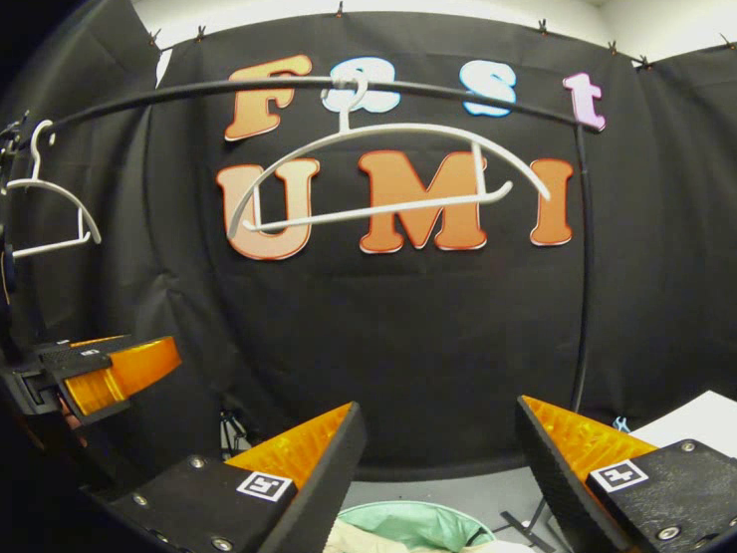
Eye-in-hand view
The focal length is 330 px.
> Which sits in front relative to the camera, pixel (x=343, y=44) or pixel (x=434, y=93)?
pixel (x=434, y=93)
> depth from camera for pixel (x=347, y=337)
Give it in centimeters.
92.9
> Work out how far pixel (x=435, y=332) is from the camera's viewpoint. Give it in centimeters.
90.8
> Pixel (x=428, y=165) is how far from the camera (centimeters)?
85.3
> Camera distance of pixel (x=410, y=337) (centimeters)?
91.5
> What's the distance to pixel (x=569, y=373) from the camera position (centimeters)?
91.7
